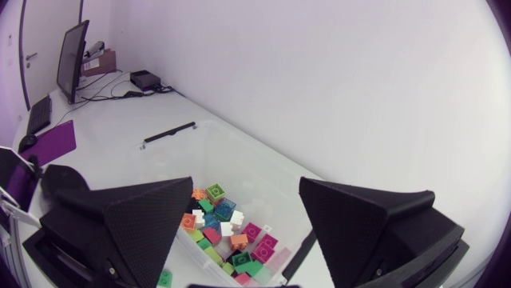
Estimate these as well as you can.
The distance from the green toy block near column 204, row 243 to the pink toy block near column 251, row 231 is 102 millimetres.
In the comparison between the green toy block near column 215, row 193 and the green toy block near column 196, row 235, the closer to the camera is the green toy block near column 196, row 235.
